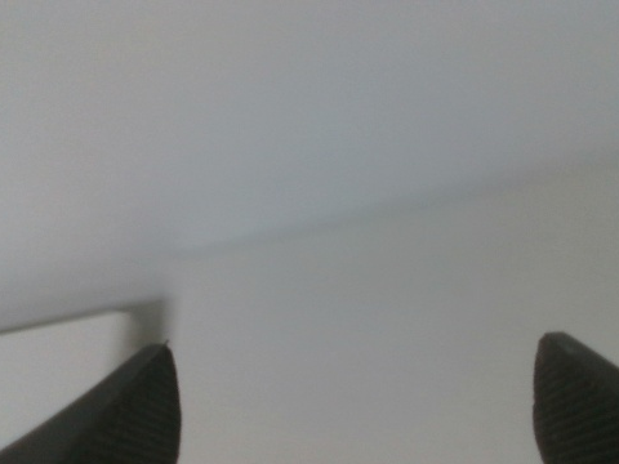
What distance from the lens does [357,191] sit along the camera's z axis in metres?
0.62

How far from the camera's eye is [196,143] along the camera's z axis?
575mm

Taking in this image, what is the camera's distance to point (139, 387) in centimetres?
10.0

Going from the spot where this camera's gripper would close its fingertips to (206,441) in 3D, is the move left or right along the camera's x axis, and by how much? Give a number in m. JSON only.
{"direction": "left", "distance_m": 0.097}

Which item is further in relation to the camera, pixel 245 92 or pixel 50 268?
pixel 50 268

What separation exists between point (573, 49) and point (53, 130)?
0.48 metres

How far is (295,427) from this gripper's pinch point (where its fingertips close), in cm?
39.2

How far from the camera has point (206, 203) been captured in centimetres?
62.8

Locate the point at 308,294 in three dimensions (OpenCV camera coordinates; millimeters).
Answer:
(-1, 64, 596)

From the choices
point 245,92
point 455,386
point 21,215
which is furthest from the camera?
point 21,215

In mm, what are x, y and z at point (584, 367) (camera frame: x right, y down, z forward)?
(46, 23, 95)

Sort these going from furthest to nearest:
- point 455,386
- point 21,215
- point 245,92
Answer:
point 21,215 → point 245,92 → point 455,386

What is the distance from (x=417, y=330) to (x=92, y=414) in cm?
46.0

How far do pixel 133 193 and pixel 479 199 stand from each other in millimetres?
368

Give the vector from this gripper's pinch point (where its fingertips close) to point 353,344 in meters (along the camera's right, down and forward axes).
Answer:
(0.030, 0.075, 0.416)

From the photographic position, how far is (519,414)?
0.44 m

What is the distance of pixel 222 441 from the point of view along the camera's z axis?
1.623ft

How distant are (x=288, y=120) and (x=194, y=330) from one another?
0.23 m

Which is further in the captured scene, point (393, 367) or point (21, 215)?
point (21, 215)

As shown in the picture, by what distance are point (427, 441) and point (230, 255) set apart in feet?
1.05

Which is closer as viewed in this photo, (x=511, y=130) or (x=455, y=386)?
(x=455, y=386)

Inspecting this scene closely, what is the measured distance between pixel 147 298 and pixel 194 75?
26.3 cm

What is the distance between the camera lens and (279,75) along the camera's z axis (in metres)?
0.53

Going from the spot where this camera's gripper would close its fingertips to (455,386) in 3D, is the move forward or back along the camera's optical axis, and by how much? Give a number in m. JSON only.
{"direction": "forward", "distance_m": 0.356}

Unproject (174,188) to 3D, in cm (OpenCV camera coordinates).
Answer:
(-13.9, -4.5, 61.4)

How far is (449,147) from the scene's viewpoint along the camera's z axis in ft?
1.94

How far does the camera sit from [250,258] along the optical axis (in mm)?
661
